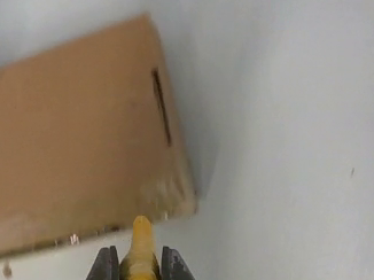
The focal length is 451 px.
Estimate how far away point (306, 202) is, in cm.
28.9
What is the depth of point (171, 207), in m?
0.28
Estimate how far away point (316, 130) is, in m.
0.29
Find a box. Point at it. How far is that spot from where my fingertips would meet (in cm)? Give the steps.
Where the fingertips would meet: pixel (140, 253), depth ≈ 14.9 cm
Box: pixel (44, 142), depth ≈ 31.0 cm
Forward = object depth − fingertip depth = 31.0 − 14.9 = 16.1 cm
Right of the fingertips ≈ -6.7 cm
Down from the fingertips ≈ -5.8 cm
Straight-line distance = √(forward² + right² + down²) = √(16.1² + (-6.7)² + (-5.8)²) = 18.4 cm
